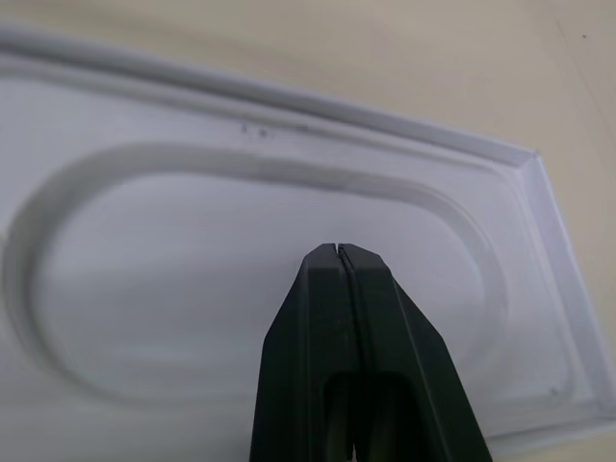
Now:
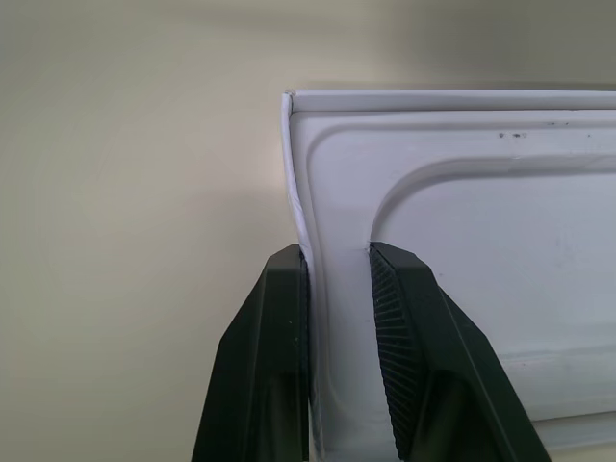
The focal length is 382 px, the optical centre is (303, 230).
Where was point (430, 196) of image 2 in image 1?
[172, 188]
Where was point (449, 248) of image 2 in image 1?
[190, 250]
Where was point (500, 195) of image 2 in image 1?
[259, 192]
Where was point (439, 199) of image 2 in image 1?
[183, 192]
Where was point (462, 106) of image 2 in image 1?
[217, 90]
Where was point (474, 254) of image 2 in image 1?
[221, 257]
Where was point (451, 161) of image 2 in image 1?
[197, 147]
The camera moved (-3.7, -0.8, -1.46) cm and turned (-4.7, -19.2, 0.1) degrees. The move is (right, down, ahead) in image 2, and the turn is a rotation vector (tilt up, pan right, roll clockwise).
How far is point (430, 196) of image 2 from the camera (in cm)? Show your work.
In image 1: (172, 188)
Lens distortion: small
Without the rotation = (172, 188) rotated by (4.7, 19.2, -0.1) degrees = (304, 159)
Parallax in x = 304 - 430 = -126 px
Pixels from centre = 304 - 303 = 1 px
Depth = (focal length * move right - pixels from centre * move ahead) / parallax = (382 * (-3.7) - 1 * (-1.46)) / (-126) = (-1413.4 - (-1.46)) / (-126) = -1411.94 / (-126) = 11.2 cm
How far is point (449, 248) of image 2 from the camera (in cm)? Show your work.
In image 1: (190, 250)
Lens distortion: small
Without the rotation = (190, 250) rotated by (4.7, 19.2, -0.1) degrees = (321, 218)
Parallax in x = 321 - 449 = -128 px
Pixels from centre = 321 - 303 = 18 px
Depth = (focal length * move right - pixels from centre * move ahead) / parallax = (382 * (-3.7) - 18 * (-1.46)) / (-128) = (-1413.4 - (-26.28)) / (-128) = -1387.12 / (-128) = 10.8 cm
